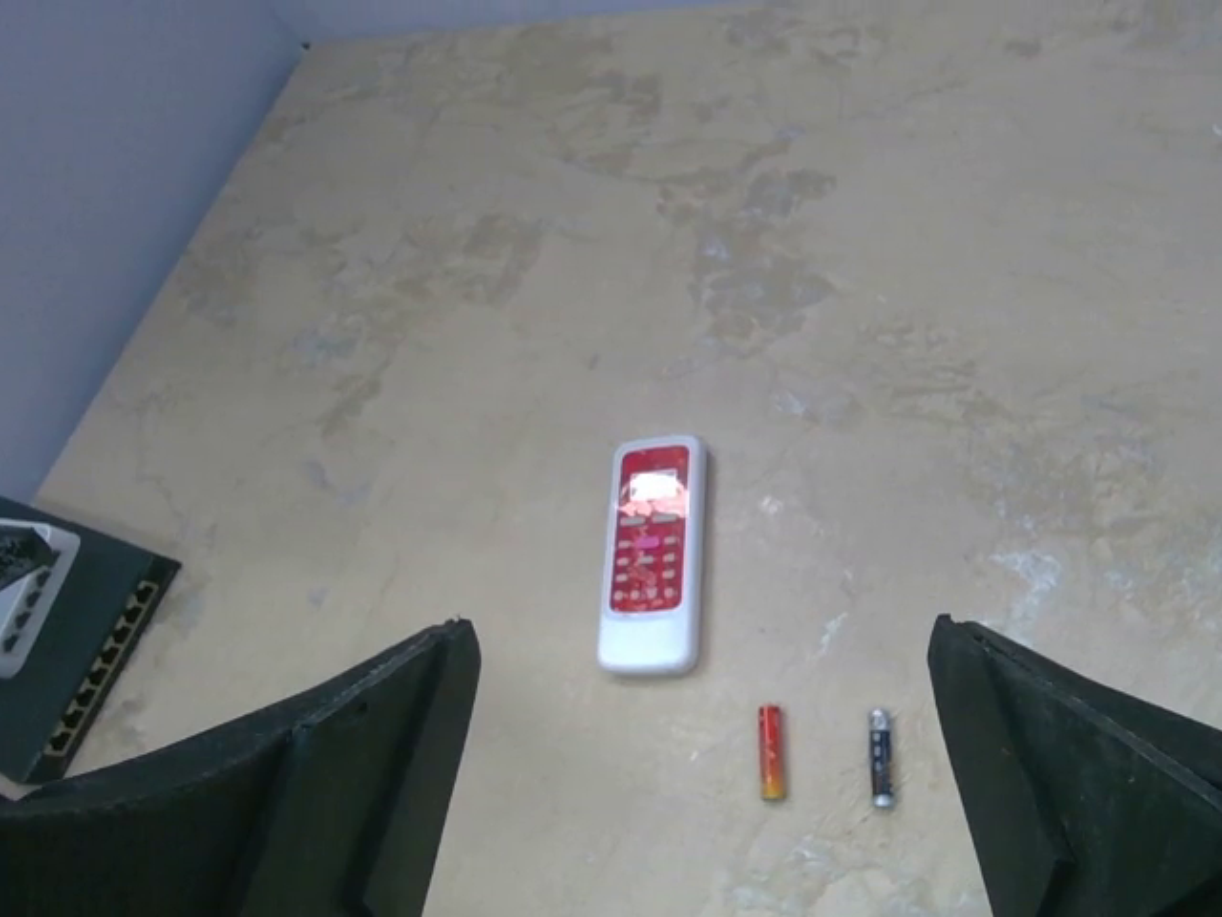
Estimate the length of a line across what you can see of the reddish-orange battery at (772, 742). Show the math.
Actual span: about 4.3 cm
Opposite edges: (772, 705), (772, 801)
Span in the image = 801 - 705 = 96 px
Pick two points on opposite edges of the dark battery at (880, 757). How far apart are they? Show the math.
Actual span: about 4.4 cm
Opposite edges: (880, 707), (882, 808)
Span in the image = sqrt((882 - 880)^2 + (808 - 707)^2) = 101 px
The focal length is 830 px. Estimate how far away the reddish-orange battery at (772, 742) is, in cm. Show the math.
Distance from the camera = focal length * actual span / span in the image = 830 * 4.3 / 96 = 37.2 cm
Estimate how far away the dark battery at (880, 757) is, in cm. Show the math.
Distance from the camera = focal length * actual span / span in the image = 830 * 4.4 / 101 = 36.2 cm
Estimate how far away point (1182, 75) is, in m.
0.484
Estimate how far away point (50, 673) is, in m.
0.545
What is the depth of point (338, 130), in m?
0.749
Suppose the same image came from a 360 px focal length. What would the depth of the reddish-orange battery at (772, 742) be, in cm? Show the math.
Distance from the camera = focal length * actual span / span in the image = 360 * 4.3 / 96 = 16.1 cm
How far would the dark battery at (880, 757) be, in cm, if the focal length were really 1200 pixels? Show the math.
Distance from the camera = focal length * actual span / span in the image = 1200 * 4.4 / 101 = 52.3 cm
